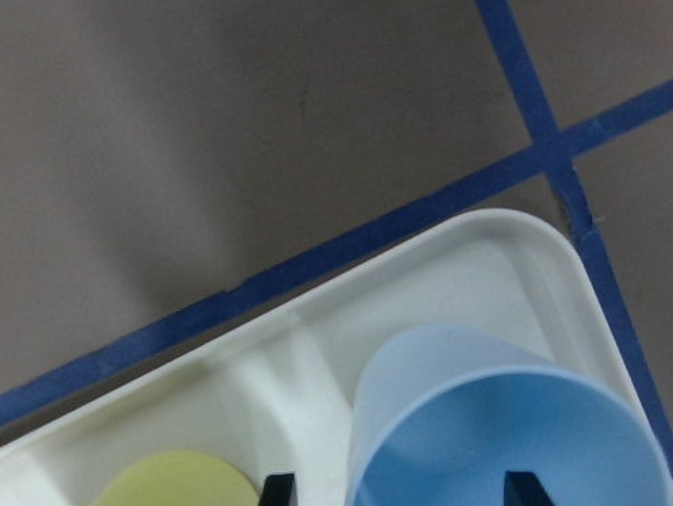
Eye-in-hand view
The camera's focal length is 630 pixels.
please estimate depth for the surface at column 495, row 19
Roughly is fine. 21cm
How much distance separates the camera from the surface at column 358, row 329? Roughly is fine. 22cm
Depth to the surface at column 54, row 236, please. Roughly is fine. 21cm
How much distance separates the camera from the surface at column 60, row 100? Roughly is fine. 20cm
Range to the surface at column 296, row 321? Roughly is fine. 21cm
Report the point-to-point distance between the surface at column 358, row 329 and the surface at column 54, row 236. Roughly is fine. 10cm
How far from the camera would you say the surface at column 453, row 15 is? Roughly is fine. 21cm
